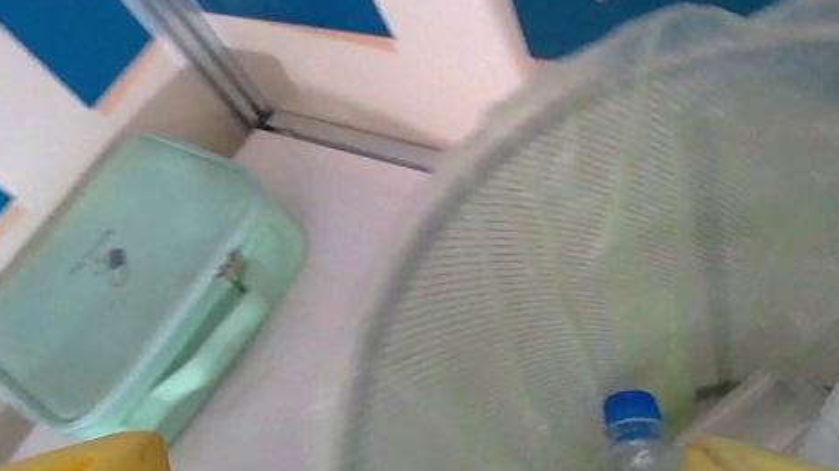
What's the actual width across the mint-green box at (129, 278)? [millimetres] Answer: 252 millimetres.
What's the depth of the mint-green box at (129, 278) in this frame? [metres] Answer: 0.588 metres.
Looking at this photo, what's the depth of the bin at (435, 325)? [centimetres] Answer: 24.8 centimetres.
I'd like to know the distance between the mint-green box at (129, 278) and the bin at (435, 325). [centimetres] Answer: 41.8 centimetres.
